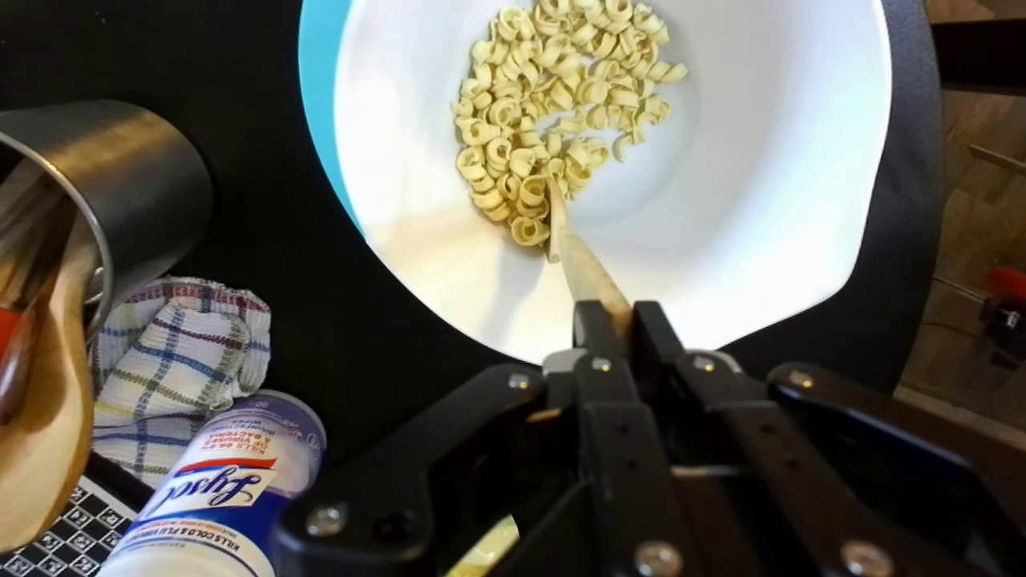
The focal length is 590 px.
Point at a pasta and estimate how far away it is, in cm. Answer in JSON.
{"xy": [525, 163], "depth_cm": 41.7}
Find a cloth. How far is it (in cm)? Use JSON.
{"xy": [179, 353], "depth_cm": 49.7}
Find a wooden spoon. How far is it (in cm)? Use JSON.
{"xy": [44, 439], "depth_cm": 29.3}
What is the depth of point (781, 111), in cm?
35.3
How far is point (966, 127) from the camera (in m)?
1.257
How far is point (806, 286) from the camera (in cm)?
33.6
